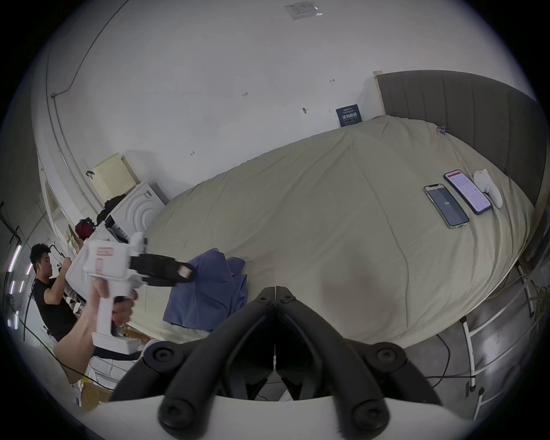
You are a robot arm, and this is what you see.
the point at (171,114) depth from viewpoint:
100.5 cm
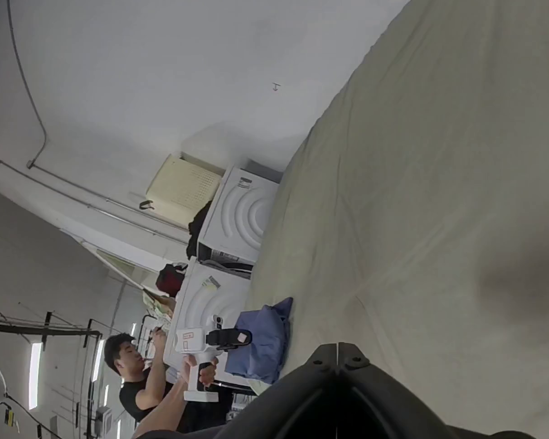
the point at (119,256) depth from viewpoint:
263.7 cm
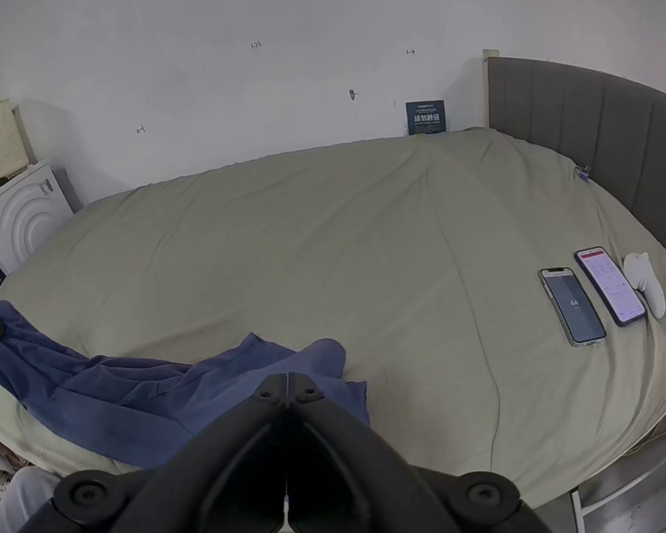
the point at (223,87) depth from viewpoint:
100.0 cm
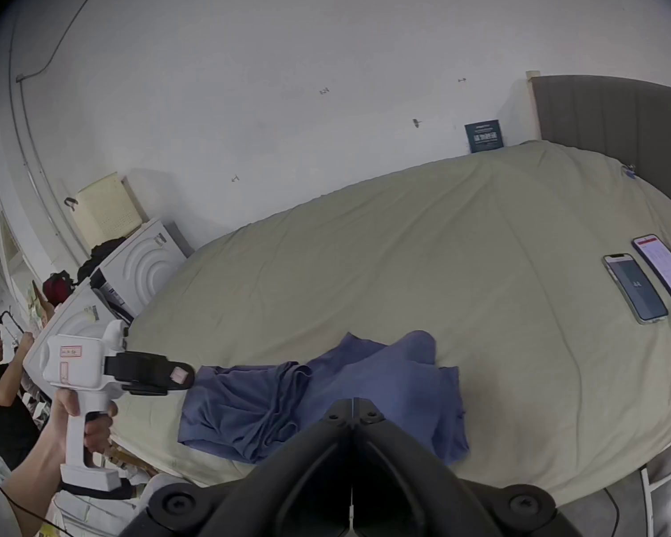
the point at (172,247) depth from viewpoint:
145.8 cm
